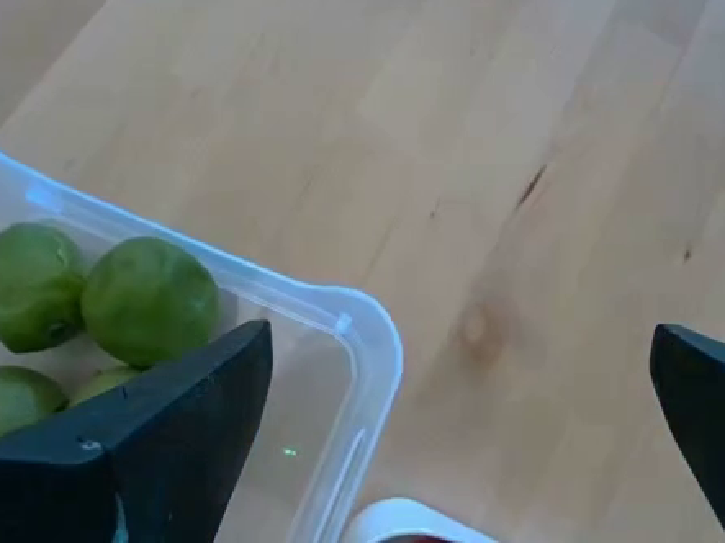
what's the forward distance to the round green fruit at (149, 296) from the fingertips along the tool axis approx. 7.7 centimetres
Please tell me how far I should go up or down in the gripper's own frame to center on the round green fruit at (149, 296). down 2.4 centimetres
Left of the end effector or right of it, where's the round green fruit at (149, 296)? left
